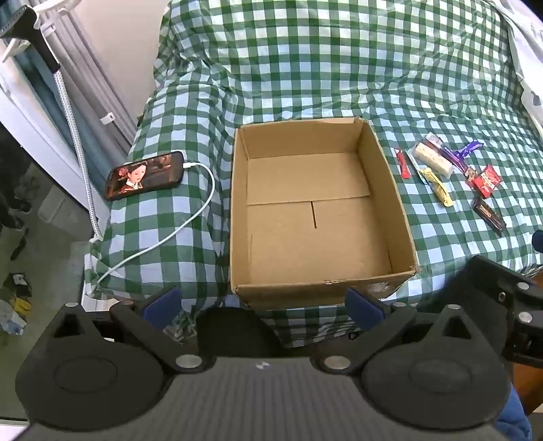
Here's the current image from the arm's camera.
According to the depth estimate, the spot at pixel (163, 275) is 13.8in from the camera.
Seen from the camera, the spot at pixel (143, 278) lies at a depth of 13.2in.
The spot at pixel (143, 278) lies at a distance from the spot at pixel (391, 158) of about 23.8in.
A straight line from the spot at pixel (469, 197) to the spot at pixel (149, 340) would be 27.7in long.
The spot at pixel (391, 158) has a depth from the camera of 22.4in.
